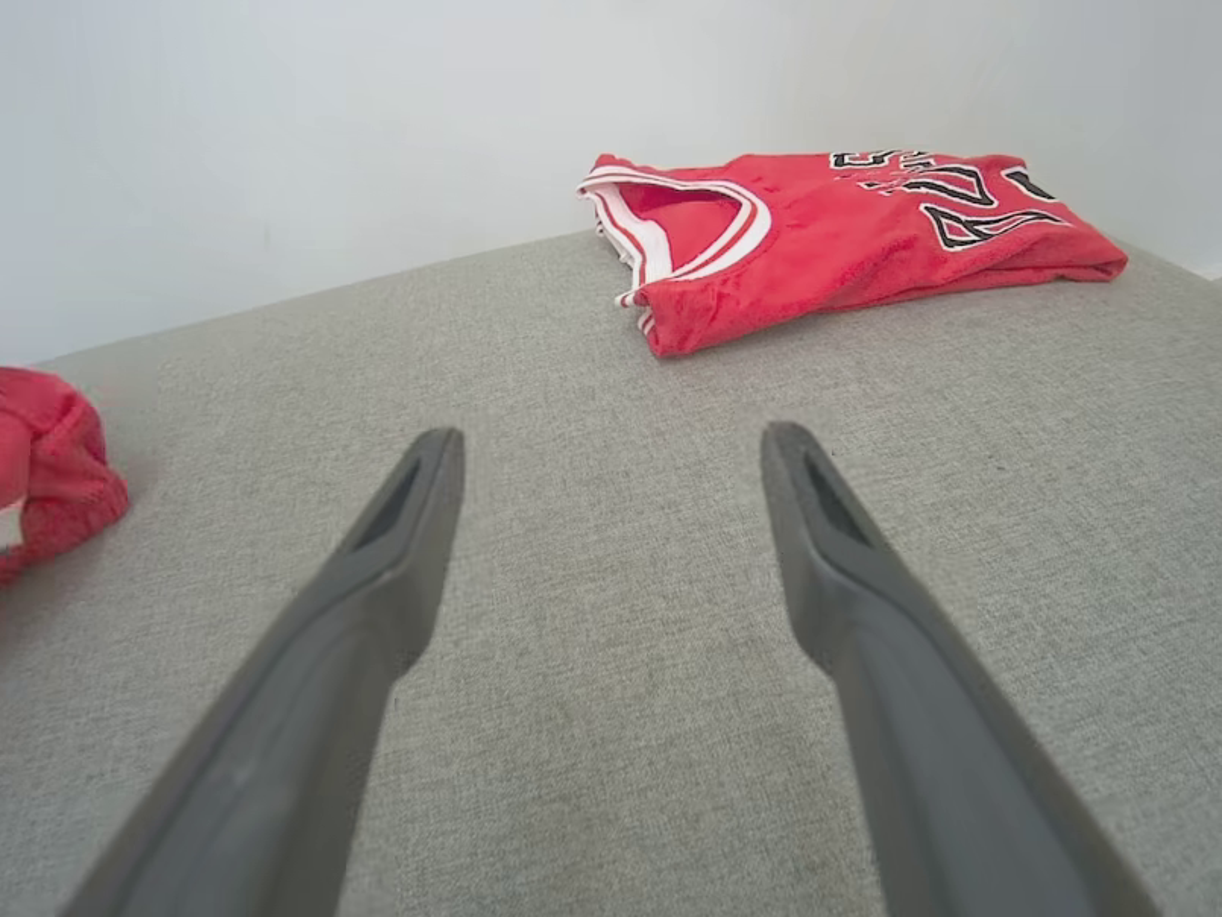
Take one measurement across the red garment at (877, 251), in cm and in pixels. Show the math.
Physical size ≈ 22.5 cm
Endpoints: (621, 256), (1115, 247)
Apparent size = √((1115 − 621)² + (256 − 247)²) = 494 px
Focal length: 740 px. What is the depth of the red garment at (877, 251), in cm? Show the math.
Depth = focal length × physical size ÷ apparent size = 740 × 22.5 ÷ 494 = 33.7 cm
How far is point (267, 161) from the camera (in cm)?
55.2
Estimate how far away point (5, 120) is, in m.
0.502
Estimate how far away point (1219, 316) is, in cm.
29.8
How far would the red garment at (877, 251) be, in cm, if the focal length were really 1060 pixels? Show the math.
Depth = focal length × physical size ÷ apparent size = 1060 × 22.5 ÷ 494 = 48.3 cm
